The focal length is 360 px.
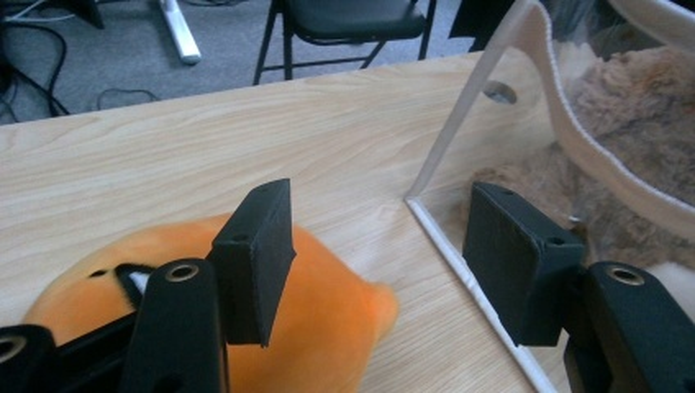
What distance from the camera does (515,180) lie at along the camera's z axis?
272 millimetres

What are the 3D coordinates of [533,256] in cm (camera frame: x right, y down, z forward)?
(3.8, 1.2, 7.3)

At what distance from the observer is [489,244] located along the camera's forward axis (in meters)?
0.09

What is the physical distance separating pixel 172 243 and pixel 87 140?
0.22 metres

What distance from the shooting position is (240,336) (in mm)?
77

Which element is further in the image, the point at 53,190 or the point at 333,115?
the point at 333,115

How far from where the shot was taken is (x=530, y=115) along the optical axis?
428 mm

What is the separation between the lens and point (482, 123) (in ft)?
1.32

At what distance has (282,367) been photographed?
5.04 inches

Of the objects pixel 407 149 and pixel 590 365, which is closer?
pixel 590 365

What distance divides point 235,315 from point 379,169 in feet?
0.86

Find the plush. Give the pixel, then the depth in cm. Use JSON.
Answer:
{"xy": [328, 311], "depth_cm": 14.4}

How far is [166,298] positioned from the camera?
0.198ft

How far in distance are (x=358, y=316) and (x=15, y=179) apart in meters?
0.28

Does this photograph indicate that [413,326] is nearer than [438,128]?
Yes

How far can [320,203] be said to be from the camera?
0.957 feet

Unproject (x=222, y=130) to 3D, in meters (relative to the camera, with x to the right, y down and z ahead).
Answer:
(-0.114, -0.061, 0.324)

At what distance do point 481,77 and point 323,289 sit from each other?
0.501 feet
